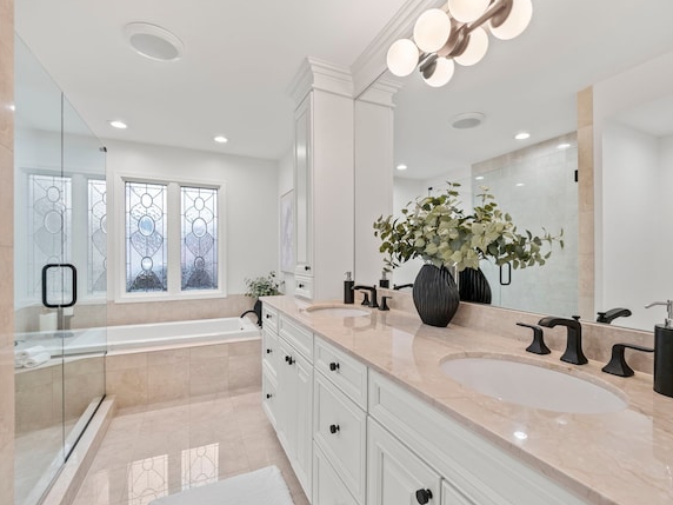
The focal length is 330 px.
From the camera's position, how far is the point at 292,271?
3747mm

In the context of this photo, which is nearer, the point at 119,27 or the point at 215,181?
the point at 119,27

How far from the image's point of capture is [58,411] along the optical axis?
1984 millimetres

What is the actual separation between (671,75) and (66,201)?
316 cm

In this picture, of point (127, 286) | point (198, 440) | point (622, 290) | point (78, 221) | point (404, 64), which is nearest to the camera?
point (622, 290)

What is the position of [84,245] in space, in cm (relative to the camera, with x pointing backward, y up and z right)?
(-270, 5, -199)

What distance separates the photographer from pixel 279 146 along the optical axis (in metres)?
3.77

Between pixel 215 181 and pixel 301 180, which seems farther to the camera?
pixel 215 181

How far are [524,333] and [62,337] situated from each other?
275 cm

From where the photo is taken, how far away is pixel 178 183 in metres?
3.88

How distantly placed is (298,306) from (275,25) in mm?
1571

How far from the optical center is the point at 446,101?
1620 mm

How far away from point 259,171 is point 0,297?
345 cm

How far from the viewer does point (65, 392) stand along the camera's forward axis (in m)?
2.11

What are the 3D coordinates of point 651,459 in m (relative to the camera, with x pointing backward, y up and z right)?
(-0.46, -0.31, 0.48)

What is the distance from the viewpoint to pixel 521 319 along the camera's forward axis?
3.85ft

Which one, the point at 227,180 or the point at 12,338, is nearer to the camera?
the point at 12,338

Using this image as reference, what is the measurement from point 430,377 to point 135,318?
3724mm

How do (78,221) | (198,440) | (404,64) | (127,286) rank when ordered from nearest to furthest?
(404,64)
(198,440)
(78,221)
(127,286)

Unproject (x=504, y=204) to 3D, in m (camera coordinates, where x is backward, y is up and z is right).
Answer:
(-1.26, 0.19, 0.66)

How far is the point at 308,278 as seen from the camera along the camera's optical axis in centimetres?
229

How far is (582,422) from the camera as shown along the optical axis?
585 mm

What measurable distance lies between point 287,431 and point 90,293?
84.3 inches
